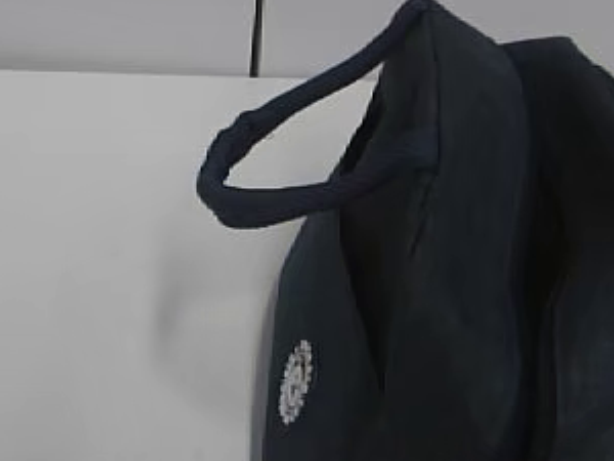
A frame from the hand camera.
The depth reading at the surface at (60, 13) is 71 cm.
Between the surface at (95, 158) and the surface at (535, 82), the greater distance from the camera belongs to the surface at (95, 158).
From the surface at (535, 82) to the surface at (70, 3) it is 44 cm.
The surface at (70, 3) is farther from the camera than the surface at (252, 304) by 15 cm.
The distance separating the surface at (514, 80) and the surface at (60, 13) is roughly 44 cm.
